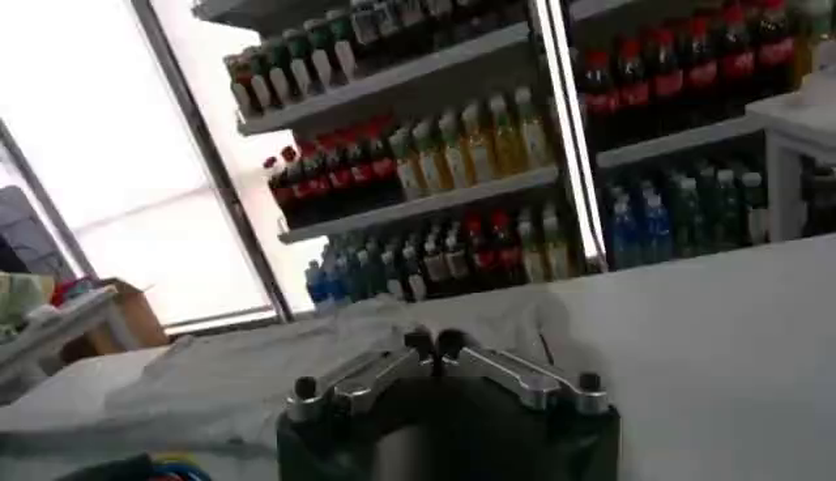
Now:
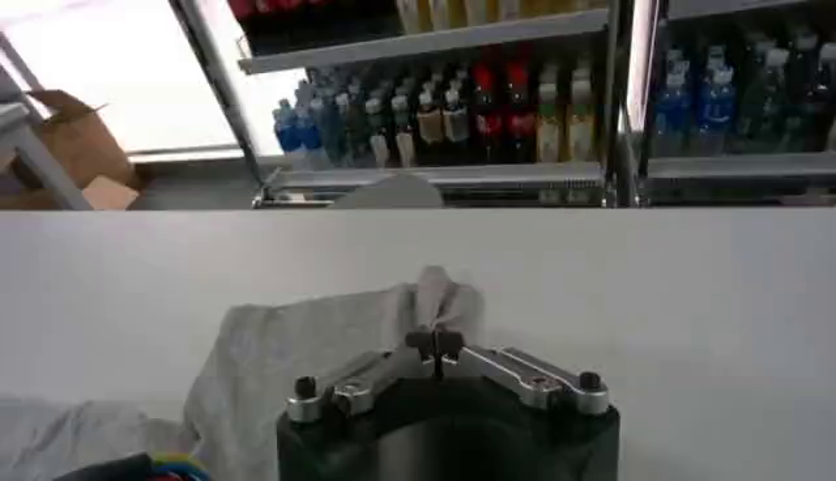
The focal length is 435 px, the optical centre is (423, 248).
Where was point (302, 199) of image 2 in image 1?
hidden
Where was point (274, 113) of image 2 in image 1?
[306, 272]
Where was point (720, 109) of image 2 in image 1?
[660, 225]
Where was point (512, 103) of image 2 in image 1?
[500, 241]
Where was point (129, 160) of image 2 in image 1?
[167, 331]
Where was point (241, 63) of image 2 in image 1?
[280, 236]
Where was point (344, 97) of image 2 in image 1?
[363, 252]
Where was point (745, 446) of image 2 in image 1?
[611, 368]
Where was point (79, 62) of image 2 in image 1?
[133, 252]
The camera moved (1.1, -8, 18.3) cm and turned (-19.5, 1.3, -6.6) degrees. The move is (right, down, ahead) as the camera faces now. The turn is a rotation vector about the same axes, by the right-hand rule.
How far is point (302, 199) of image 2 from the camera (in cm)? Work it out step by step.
Same point in image 1: hidden, so can't triangulate
Estimated depth ≈ 125.2 cm
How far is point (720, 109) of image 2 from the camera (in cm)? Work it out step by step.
Same point in image 1: (660, 225)
Lens distortion: small
With the camera's turn undone = (660, 225) rotated by (19.5, -1.3, 6.6) degrees = (673, 99)
Disparity in x = 673 - 720 = -47 px
Pixels from centre = 673 - 423 = 250 px
Depth = (focal length · move right - pixels from centre · move ahead) / disparity = (435 · 1.1 - 250 · 18.3) / (-47) = (478.5 - 4575) / (-47) = -4096.5 / (-47) = 87.2 cm
